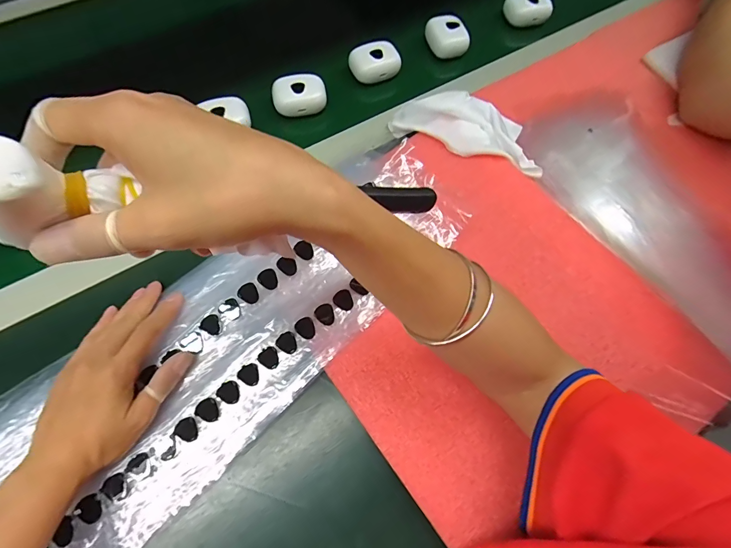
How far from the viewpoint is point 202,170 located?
0.438 feet

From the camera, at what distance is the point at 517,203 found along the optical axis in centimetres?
35.7

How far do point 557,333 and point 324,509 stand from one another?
0.23 metres

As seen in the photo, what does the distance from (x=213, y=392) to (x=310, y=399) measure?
0.07m

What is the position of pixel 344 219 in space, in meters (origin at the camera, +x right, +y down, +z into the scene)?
(-0.008, -0.022, 0.150)

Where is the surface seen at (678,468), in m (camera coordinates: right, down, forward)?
(0.147, 0.091, 0.175)

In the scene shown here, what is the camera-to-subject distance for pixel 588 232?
344 mm

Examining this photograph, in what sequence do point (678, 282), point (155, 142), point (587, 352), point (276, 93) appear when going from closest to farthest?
point (155, 142)
point (587, 352)
point (678, 282)
point (276, 93)

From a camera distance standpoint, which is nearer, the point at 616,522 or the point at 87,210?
the point at 87,210

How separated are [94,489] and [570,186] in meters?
0.48

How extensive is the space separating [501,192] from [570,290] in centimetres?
11.0

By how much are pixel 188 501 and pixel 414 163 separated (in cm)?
31.9

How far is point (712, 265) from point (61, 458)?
545 mm

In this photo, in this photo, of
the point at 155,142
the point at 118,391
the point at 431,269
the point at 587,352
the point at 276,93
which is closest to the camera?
the point at 155,142

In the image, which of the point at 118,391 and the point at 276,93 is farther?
the point at 276,93

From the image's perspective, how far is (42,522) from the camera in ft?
0.73

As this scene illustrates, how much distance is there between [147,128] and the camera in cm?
13.4

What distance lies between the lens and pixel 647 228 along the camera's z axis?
1.172ft

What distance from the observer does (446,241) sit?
33.4cm

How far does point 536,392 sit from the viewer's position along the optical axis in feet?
0.78

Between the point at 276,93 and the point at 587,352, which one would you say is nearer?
the point at 587,352

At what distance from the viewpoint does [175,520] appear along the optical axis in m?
0.26

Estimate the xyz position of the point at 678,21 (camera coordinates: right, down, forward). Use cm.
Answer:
(36.5, -29.4, 43.7)
